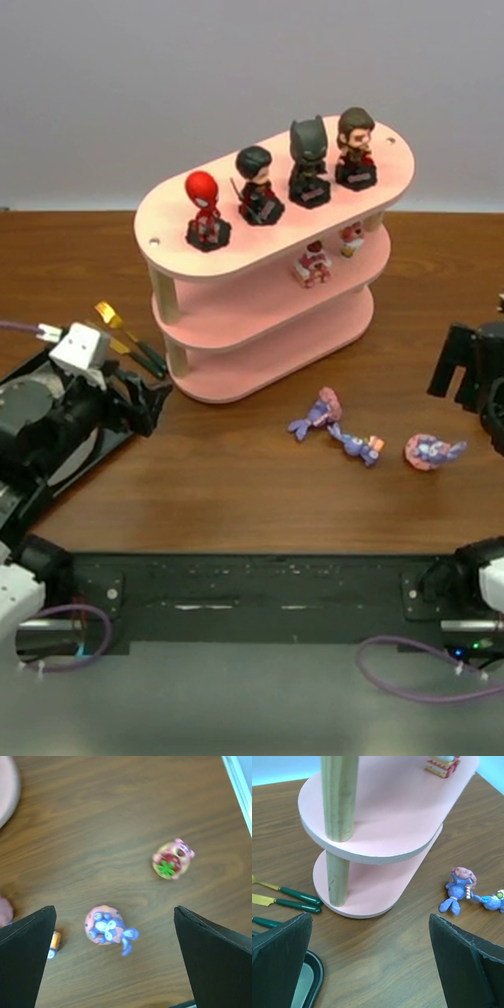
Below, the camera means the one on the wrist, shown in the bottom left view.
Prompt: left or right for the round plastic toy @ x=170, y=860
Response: I'm going with right.

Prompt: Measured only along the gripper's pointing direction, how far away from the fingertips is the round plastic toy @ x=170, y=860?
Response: 5.0 inches in the pointing direction.

